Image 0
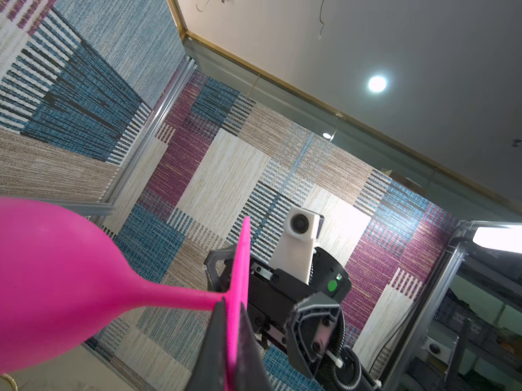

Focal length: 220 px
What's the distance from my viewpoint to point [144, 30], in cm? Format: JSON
{"estimate_cm": 51.5}
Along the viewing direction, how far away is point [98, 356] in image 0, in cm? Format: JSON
{"estimate_cm": 69.2}
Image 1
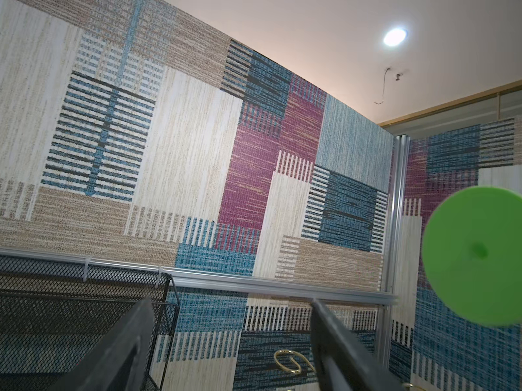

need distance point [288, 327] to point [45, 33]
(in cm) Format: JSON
{"estimate_cm": 86.1}
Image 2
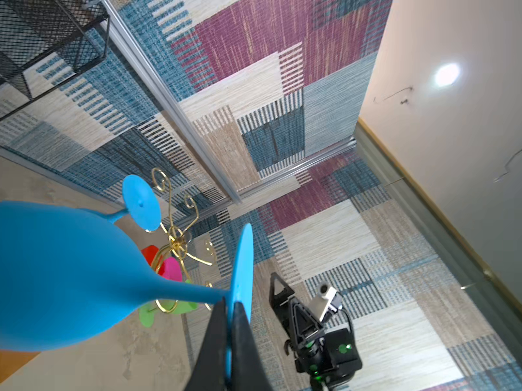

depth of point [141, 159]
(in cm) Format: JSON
{"estimate_cm": 63.8}
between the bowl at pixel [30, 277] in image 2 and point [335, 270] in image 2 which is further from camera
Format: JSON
{"estimate": "point [335, 270] in image 2"}
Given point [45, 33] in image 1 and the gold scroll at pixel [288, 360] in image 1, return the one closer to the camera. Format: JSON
{"estimate": "point [45, 33] in image 1"}
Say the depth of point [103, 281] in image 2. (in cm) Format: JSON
{"estimate_cm": 10.4}
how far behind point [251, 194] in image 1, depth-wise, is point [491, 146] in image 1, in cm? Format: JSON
{"estimate_cm": 16.5}
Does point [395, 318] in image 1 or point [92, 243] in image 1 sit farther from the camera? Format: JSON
{"estimate": "point [395, 318] in image 1"}
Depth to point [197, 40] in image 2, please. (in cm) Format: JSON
{"estimate_cm": 43.8}
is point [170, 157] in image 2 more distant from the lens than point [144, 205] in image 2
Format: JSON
{"estimate": true}
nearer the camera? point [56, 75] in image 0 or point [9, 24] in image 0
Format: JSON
{"estimate": "point [9, 24] in image 0"}
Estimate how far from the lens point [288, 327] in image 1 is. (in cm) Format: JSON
{"estimate_cm": 66.6}
